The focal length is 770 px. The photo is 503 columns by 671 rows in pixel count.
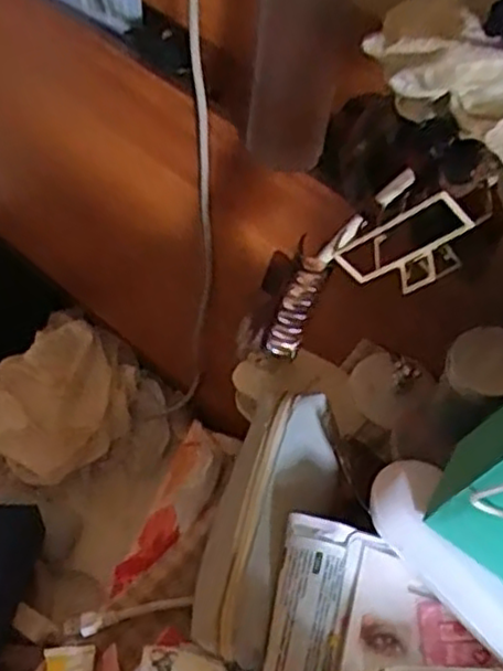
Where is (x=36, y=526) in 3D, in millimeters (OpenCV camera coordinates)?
(-238, 214, 851)

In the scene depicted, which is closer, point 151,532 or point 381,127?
point 381,127

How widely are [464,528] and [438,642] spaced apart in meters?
0.095

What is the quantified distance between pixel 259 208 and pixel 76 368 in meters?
0.392

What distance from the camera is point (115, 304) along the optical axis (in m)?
1.090

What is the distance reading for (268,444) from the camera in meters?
0.533

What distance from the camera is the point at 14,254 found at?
1.112 meters

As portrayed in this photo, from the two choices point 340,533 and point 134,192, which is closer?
point 340,533

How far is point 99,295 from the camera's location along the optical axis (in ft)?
3.612

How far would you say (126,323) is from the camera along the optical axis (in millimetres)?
1095

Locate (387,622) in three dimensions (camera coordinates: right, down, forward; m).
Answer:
(0.087, 0.184, 0.467)

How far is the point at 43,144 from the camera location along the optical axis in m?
0.993

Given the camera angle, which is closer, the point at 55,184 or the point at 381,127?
the point at 381,127

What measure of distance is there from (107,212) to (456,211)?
25.02 inches

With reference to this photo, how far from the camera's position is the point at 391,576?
483mm

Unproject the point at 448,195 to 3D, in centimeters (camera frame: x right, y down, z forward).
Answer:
(10.9, -7.5, 43.1)

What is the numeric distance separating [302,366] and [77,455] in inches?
16.18

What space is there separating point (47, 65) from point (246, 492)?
565 millimetres

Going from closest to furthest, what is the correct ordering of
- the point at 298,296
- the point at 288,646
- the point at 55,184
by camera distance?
the point at 288,646, the point at 298,296, the point at 55,184

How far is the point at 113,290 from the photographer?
108.1cm

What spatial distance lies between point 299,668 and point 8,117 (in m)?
0.819

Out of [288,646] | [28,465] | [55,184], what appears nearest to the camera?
[288,646]

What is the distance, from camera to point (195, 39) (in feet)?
2.253
